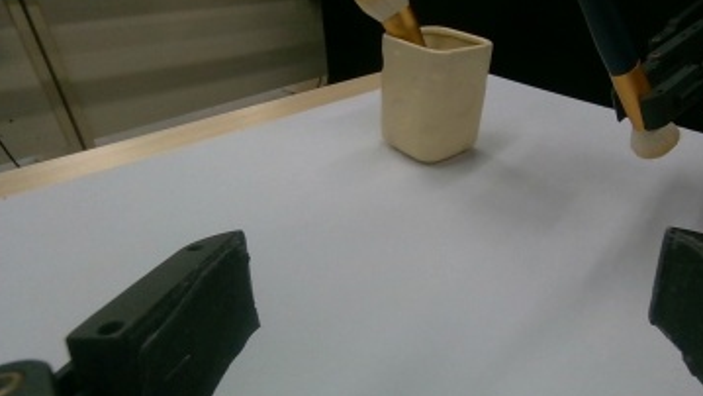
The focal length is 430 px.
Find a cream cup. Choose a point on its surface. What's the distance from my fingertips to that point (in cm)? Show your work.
Where the fingertips would meet: pixel (446, 246), depth ~ 11.4 cm
Cream cup: pixel (431, 93), depth ~ 36.9 cm
Forward = object depth - fingertip depth = 36.9 - 11.4 = 25.5 cm
Right of the fingertips ~ 0.9 cm
Down from the fingertips ~ -11.6 cm
Straight-line distance = sqrt(forward**2 + right**2 + down**2) = sqrt(25.5**2 + 0.9**2 + (-11.6)**2) = 28.0 cm
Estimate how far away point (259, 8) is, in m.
1.492
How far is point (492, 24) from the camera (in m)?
0.952
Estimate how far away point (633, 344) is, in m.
0.250
